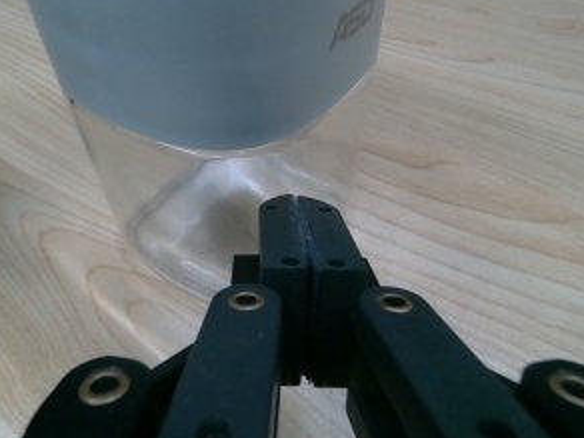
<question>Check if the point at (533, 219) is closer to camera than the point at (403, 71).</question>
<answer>yep</answer>
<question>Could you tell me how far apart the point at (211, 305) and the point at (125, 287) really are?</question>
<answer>My estimate is 0.089 meters.</answer>
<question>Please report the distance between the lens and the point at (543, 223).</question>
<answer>Looks like 0.171 meters.</answer>
